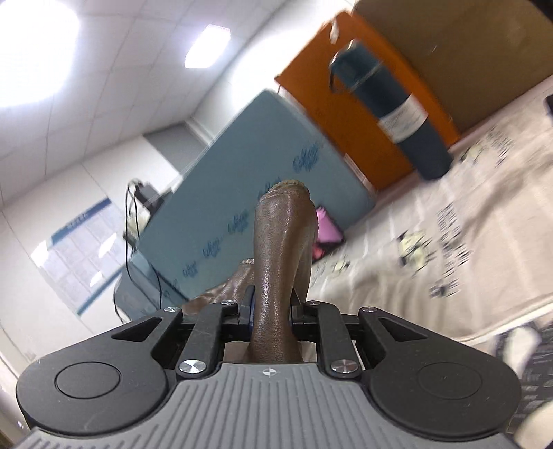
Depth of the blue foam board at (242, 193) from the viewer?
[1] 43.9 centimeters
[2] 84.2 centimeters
1
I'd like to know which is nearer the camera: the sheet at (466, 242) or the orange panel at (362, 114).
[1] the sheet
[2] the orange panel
1
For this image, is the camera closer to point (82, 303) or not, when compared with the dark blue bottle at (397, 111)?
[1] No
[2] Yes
1
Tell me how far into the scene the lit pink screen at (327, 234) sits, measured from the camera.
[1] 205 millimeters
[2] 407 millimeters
2
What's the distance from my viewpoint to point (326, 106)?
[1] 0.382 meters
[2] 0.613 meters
1
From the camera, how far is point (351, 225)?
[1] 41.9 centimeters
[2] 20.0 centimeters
1
